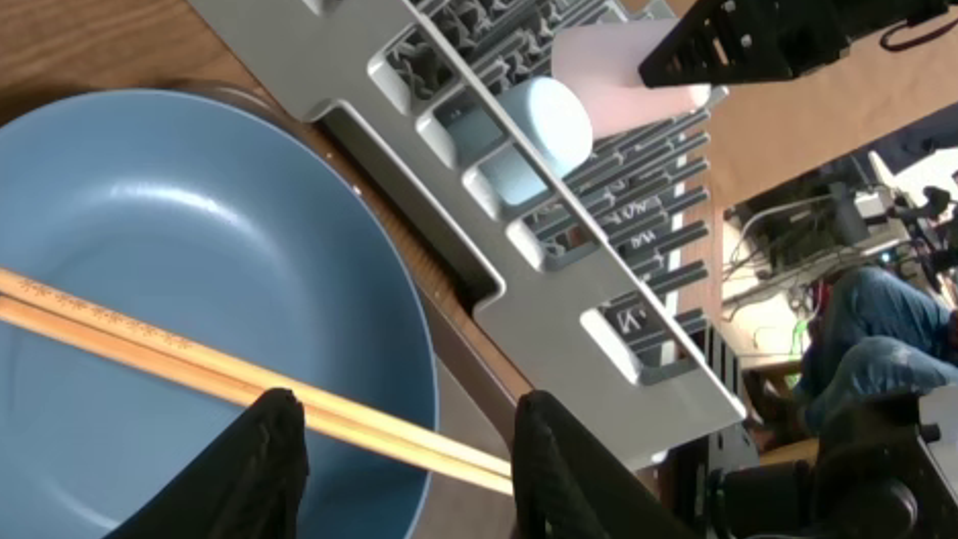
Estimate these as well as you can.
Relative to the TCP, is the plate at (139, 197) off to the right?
nope
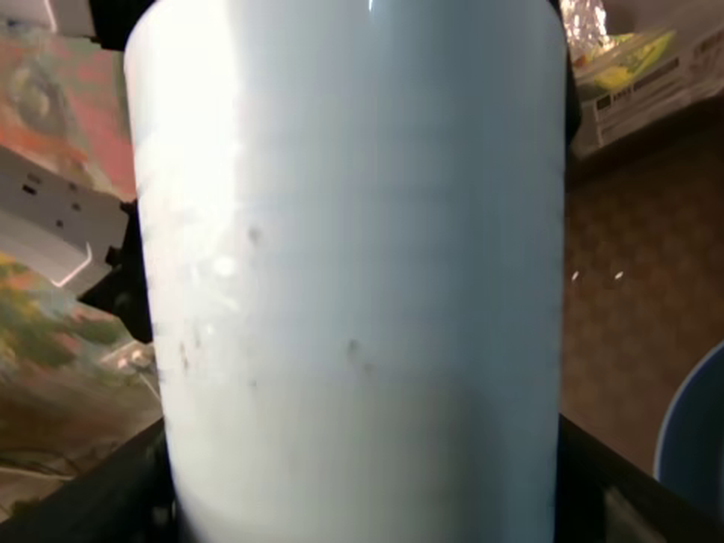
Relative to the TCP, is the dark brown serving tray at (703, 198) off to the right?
yep
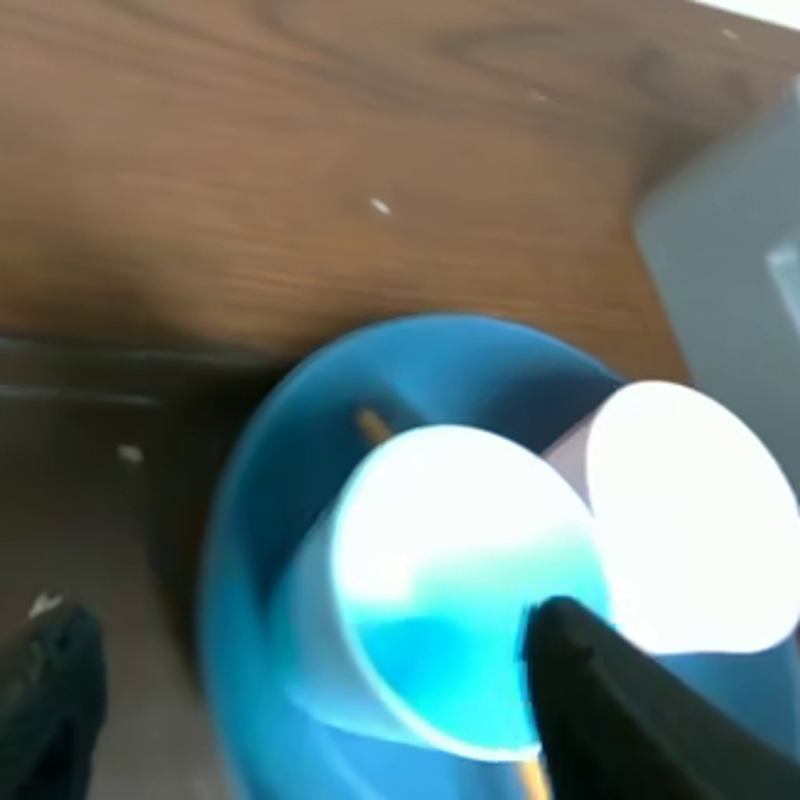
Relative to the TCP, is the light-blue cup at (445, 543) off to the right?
yep
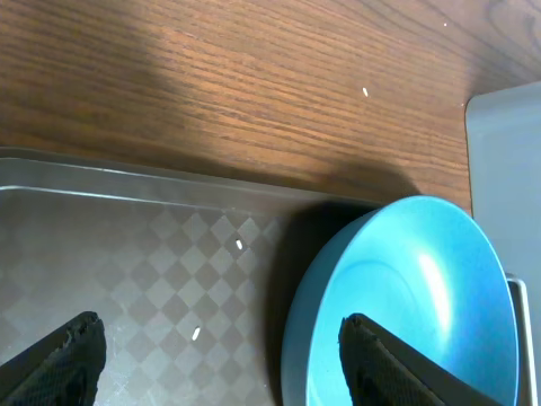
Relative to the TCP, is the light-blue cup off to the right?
yep
